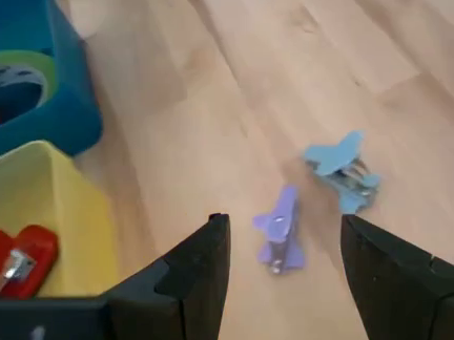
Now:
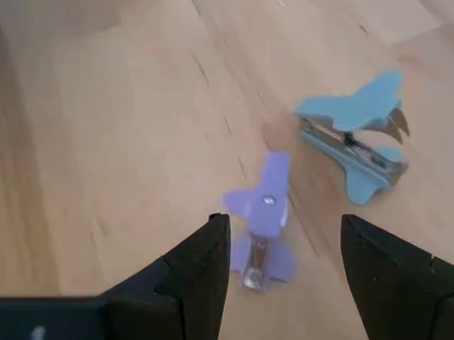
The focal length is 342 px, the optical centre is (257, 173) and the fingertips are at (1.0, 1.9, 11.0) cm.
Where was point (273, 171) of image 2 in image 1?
[284, 199]
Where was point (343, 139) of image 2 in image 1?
[335, 173]
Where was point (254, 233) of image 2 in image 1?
[271, 241]
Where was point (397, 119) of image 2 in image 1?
[358, 164]
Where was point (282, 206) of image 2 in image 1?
[287, 222]
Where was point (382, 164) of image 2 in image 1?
[363, 188]
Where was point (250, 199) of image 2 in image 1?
[268, 220]
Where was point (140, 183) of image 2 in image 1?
[204, 209]
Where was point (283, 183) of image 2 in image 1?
[290, 206]
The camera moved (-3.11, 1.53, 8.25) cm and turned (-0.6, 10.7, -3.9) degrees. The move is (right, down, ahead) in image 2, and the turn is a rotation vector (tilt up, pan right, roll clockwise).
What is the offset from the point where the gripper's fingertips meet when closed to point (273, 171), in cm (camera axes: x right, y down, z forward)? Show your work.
In image 1: (284, 199)
Lens distortion: small
With the camera's turn undone = (284, 199) rotated by (0.6, -10.7, 3.9) degrees = (218, 195)
Parallax in x = 218 - 273 = -55 px
Pixels from centre = 218 - 257 = -39 px
Depth = (focal length × move right - pixels from centre × move ahead) / parallax = (342 × (-3.11) - (-39) × 8.25) / (-55) = (-1063.62 - (-321.75)) / (-55) = -741.87 / (-55) = 13.5 cm
Right of the camera = (x - centre x) × depth / focal length = (273 - 257) × 13.5 / 342 = 0.6 cm
Down from the camera = (y - centre y) × depth / focal length = (171 - 173) × 13.5 / 342 = -0.1 cm
From the fingertips = (right, down, depth) - fingertips = (0.6, -0.1, 13.5) - (1.0, 1.9, 11.0) = (-0.4, -2.0, 2.5) cm
Between the fingers? no
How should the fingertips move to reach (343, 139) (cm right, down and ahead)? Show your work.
In image 1: (335, 173)
Lens distortion: small
With the camera's turn undone = (335, 173) rotated by (0.6, -10.7, 3.9) degrees = (270, 172)
Parallax in x = 270 - 343 = -73 px
Pixels from centre = 270 - 257 = 13 px
Depth = (focal length × move right - pixels from centre × move ahead) / parallax = (342 × (-3.11) - 13 × 8.25) / (-73) = (-1063.62 - 107.25) / (-73) = -1170.87 / (-73) = 16.0 cm
Right of the camera = (x - centre x) × depth / focal length = (343 - 257) × 16.0 / 342 = 4.0 cm
Down from the camera = (y - centre y) × depth / focal length = (139 - 173) × 16.0 / 342 = -1.6 cm
From the fingertips = (right, down, depth) - fingertips = (4.0, -1.6, 16.0) - (1.0, 1.9, 11.0) = (3.0, -3.5, 5.0) cm
Between the fingers? no
